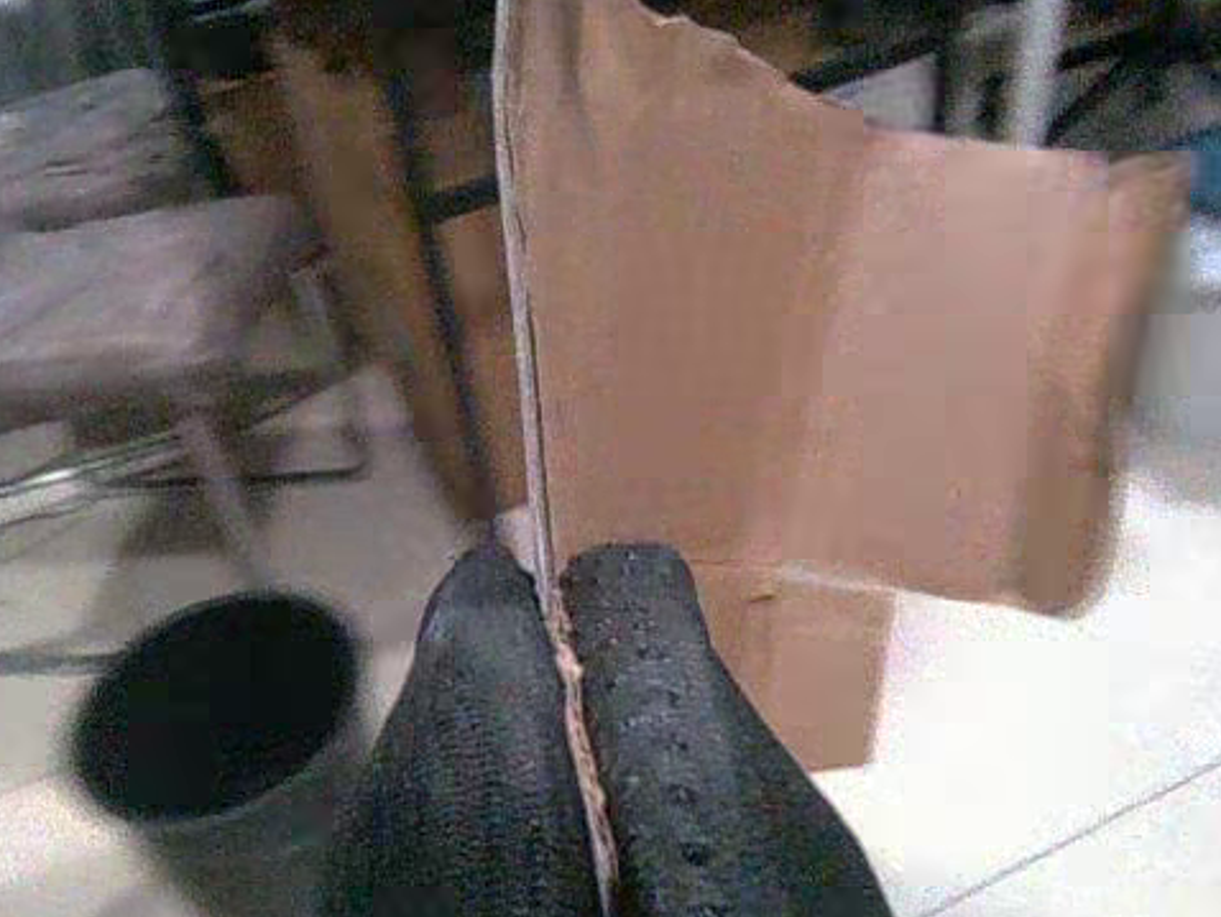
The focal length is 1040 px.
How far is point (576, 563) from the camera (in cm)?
9.5
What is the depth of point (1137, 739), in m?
0.918
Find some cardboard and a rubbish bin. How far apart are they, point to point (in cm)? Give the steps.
Cardboard: pixel (821, 341), depth ≈ 17.6 cm
Rubbish bin: pixel (269, 683), depth ≈ 93.6 cm
Offset across the image ≈ 29.5 cm
Depth offset = 93.6 - 17.6 = 76.0 cm
Distance = √(offset across the image² + depth offset²) = √(29.5² + 76.0²) = 81.5 cm
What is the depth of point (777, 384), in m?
0.173
